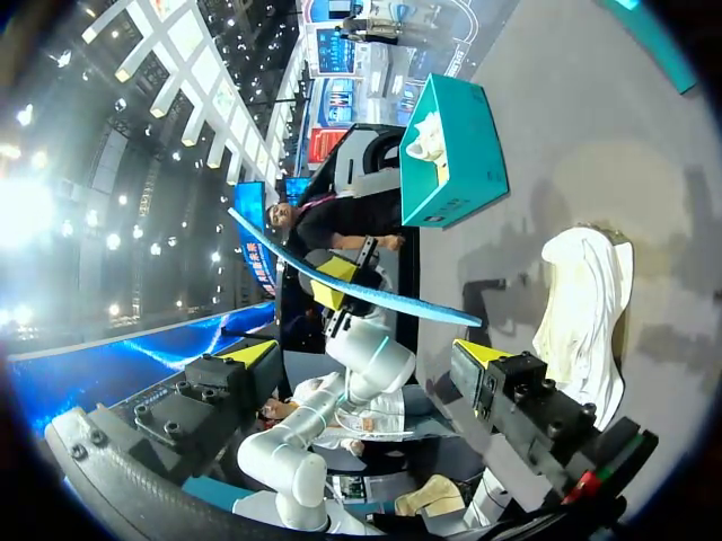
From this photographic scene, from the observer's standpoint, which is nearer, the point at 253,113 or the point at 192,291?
the point at 192,291

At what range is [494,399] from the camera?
0.07 metres

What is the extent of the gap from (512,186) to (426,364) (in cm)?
72.5

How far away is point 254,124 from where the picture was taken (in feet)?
18.90

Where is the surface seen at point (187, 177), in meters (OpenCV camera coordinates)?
(-4.122, -1.906, 4.167)

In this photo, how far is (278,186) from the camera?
5983 mm

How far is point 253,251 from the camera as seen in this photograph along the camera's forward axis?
19.107 ft

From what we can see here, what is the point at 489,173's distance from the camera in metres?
0.40

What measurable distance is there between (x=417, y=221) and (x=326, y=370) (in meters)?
2.40

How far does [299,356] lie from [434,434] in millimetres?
1858

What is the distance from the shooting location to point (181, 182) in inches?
156.57

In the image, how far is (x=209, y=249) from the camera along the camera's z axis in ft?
16.83

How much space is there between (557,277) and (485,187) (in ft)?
0.86

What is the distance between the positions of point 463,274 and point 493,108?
43.7cm

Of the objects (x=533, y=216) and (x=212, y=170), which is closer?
(x=533, y=216)

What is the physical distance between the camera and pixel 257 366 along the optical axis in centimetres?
8.0

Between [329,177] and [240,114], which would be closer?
[329,177]

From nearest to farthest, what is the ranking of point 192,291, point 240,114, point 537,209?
point 537,209 < point 192,291 < point 240,114

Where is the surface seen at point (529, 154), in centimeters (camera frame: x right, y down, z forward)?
(29.3, -18.8, 32.4)

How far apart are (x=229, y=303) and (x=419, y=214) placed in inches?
259.04

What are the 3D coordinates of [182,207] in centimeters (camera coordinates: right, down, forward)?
(-416.2, -117.5, 415.6)

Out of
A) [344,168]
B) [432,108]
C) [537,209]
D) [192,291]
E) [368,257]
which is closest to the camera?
[368,257]

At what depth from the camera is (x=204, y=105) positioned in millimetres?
3885
